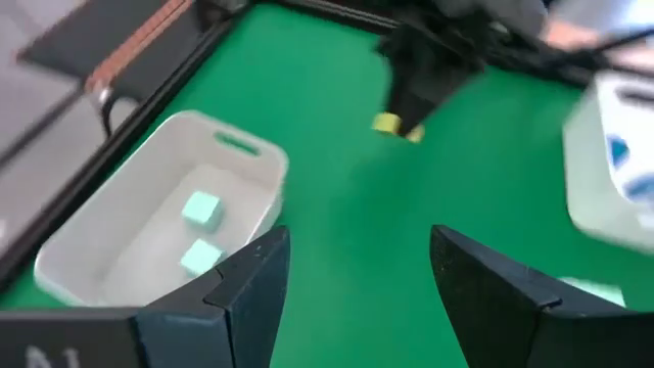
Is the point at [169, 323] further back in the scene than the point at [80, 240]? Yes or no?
no
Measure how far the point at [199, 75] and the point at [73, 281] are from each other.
32.2 centimeters
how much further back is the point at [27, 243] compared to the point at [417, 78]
8.5 centimeters
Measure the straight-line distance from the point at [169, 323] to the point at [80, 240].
32.0 centimeters
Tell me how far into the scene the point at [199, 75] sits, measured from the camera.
48.8 centimeters
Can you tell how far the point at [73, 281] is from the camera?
28.5 centimeters
